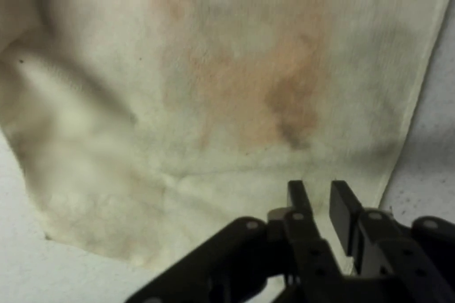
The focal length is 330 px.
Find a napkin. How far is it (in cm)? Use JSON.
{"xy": [236, 102], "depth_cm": 21.4}
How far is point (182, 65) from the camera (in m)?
0.211
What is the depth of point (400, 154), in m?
0.207
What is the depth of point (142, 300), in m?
0.085
